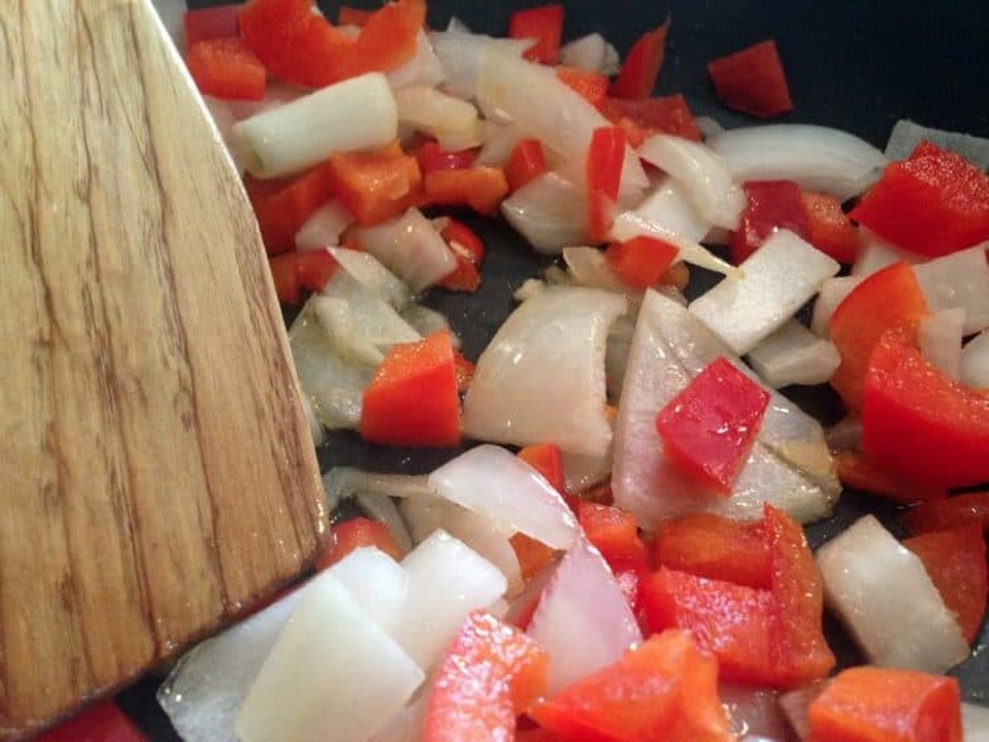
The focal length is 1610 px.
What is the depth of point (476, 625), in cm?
19.7
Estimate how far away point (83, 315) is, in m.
0.197
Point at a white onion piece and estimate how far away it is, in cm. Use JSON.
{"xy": [768, 463], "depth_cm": 22.6}
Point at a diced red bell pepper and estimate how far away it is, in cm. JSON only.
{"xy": [872, 323], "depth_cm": 23.5}
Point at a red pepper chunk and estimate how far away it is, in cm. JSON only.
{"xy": [712, 425], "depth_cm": 22.2}
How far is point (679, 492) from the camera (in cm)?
22.1
